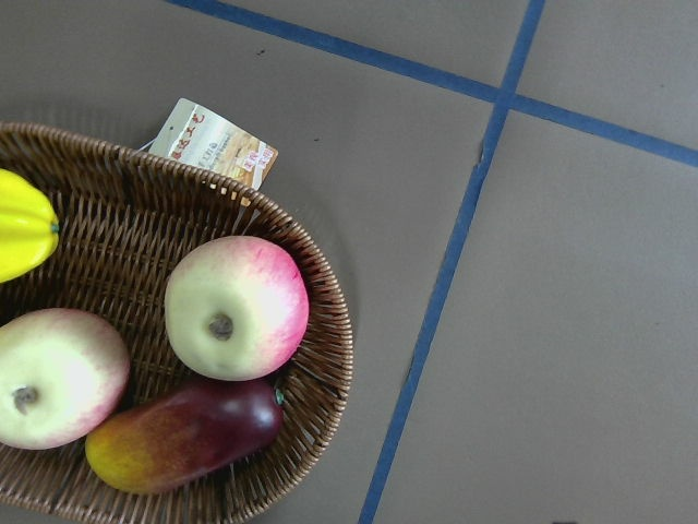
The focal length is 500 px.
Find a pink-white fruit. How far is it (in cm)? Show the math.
Pixel: (236, 295)
Edge pixels: (165, 307), (308, 307)
Size in pixels = 308 − 165 = 143 px
True size ≈ 7.6 cm
Depth = focal length × true size / size in pixels = 500 × 7.6 / 143 = 26.6 cm
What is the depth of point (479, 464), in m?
0.36
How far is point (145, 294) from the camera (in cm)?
33.0
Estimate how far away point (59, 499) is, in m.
0.31
